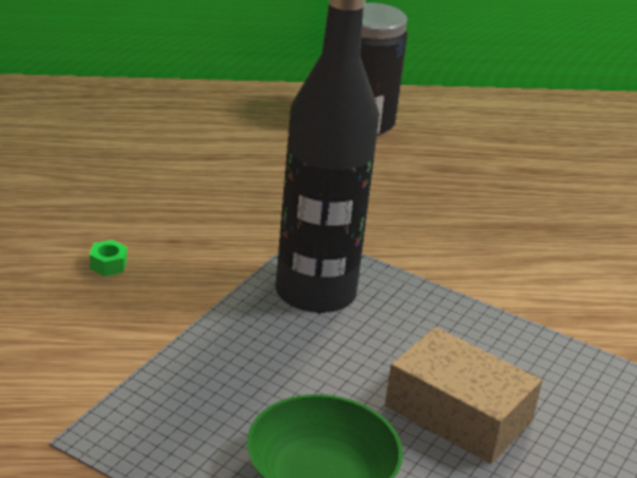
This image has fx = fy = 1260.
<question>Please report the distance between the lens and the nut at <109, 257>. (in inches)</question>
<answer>Depth: 45.5 inches.</answer>
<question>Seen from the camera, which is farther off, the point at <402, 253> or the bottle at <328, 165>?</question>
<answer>The point at <402, 253> sits farther back.</answer>
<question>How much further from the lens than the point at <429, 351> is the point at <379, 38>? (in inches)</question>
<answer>12.8 inches more distance.</answer>
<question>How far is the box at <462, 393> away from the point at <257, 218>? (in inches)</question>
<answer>~13.8 inches</answer>
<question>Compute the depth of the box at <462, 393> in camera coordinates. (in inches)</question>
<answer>Estimated at 39.1 inches.</answer>
